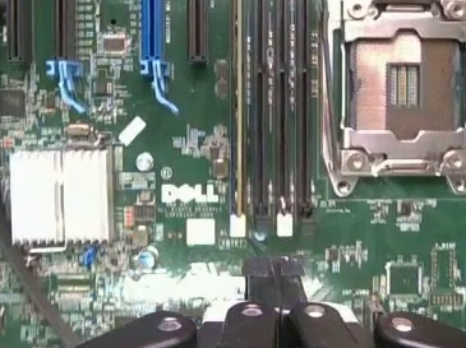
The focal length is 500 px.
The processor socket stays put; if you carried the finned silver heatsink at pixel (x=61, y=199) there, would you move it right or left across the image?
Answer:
right
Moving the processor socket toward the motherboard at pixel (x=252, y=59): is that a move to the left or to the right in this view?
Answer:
left
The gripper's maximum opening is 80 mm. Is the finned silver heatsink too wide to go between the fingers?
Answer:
no
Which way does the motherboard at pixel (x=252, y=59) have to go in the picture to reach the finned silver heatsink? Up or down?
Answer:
down
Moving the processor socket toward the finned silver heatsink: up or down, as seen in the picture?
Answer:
down
